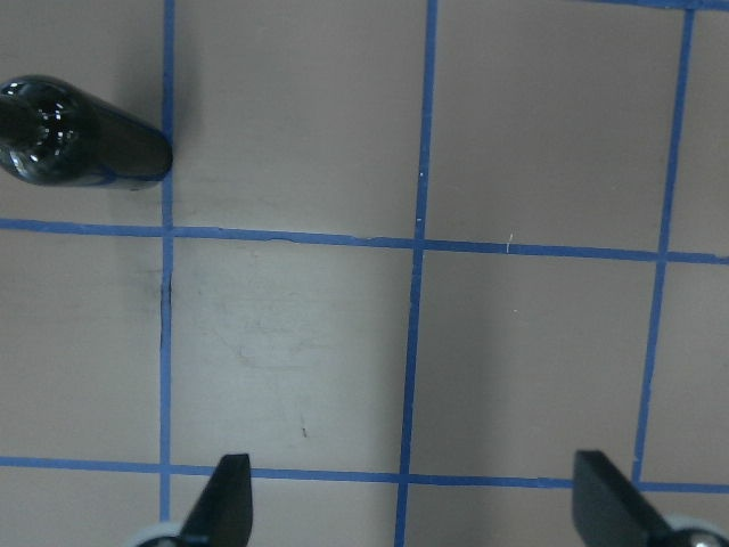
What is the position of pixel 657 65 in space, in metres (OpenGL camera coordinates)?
(0.272, 0.196, -0.496)

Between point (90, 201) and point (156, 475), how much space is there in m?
0.278

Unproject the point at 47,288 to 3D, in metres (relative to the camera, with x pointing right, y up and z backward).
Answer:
(-0.309, -0.016, -0.504)

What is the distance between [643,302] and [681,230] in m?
0.079

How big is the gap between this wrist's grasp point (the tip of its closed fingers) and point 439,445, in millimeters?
394

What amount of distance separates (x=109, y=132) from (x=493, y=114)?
32.9 cm

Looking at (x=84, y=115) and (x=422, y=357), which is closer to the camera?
(x=84, y=115)

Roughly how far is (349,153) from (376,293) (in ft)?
0.448

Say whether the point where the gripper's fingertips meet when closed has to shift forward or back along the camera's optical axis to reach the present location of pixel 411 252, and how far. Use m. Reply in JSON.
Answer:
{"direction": "forward", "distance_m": 0.349}

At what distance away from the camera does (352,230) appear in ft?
1.660

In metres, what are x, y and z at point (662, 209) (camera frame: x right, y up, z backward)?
(0.285, 0.062, -0.512)

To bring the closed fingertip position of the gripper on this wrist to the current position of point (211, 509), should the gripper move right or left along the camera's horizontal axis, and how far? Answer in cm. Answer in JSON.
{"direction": "left", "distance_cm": 4.7}

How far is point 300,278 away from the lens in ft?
1.672

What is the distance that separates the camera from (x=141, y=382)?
1.695ft

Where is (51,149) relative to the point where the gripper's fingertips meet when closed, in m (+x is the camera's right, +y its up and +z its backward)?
(-0.210, 0.135, -0.168)

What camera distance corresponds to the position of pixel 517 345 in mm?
523

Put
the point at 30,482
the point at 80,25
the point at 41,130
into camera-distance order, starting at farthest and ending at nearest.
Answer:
1. the point at 30,482
2. the point at 80,25
3. the point at 41,130

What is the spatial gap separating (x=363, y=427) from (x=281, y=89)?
33.7cm

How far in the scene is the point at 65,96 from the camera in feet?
1.101

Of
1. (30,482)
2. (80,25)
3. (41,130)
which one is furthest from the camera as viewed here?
(30,482)

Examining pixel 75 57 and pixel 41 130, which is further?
pixel 75 57

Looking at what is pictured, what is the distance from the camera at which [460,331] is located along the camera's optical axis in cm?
52.0

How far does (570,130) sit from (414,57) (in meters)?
0.163

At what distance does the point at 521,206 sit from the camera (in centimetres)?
50.8

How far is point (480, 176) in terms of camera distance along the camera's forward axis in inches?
19.82

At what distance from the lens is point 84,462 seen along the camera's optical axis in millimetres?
524

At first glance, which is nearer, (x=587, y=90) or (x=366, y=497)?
(x=587, y=90)
